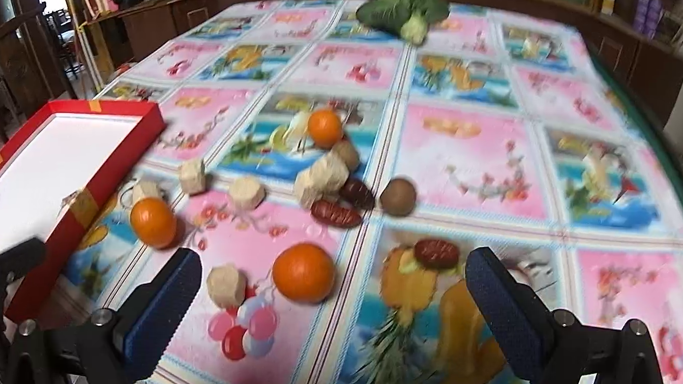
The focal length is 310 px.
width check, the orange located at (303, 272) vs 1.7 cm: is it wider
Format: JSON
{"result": true}
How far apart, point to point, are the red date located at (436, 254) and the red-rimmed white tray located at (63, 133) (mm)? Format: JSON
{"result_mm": 454}
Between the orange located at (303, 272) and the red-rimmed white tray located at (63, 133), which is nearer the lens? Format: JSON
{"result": "orange"}
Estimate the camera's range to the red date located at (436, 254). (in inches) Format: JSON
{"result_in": 6.5}
